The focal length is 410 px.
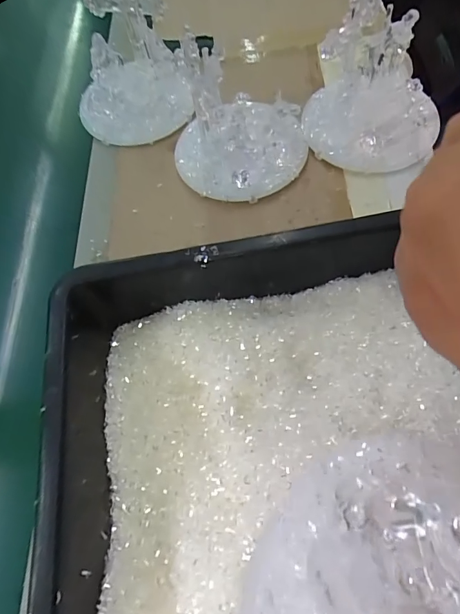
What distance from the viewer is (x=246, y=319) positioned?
28.7cm

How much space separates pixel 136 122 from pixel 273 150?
160 mm

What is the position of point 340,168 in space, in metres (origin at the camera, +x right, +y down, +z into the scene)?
(0.105, -0.131, 0.377)

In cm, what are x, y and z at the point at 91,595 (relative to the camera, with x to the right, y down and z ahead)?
(-7.2, 15.1, 22.2)

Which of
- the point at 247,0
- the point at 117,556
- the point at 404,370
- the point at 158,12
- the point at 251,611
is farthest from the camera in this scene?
the point at 247,0

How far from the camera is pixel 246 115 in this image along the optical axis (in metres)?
0.405

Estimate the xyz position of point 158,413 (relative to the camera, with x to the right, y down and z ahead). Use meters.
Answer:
(-0.046, 0.069, 0.271)

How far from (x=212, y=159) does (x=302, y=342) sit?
20.4 cm

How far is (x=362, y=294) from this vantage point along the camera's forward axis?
0.936 feet

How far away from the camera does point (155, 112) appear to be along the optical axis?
0.437 m

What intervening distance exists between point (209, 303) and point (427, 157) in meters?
0.254

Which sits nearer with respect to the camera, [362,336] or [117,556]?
[117,556]

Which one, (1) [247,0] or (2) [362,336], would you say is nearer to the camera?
(2) [362,336]

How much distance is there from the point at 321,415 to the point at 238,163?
23.3 centimetres

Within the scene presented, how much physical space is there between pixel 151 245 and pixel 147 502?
222 mm

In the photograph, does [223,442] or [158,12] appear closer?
[223,442]

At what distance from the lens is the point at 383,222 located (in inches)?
9.76

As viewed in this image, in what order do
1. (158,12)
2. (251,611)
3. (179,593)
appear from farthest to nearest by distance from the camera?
(158,12) → (179,593) → (251,611)

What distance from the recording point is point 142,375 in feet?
0.921

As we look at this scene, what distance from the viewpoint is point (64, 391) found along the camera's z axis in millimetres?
230

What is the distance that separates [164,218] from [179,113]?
0.423 feet

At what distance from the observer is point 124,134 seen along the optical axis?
16.98 inches

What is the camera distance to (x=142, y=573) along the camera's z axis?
0.235 metres
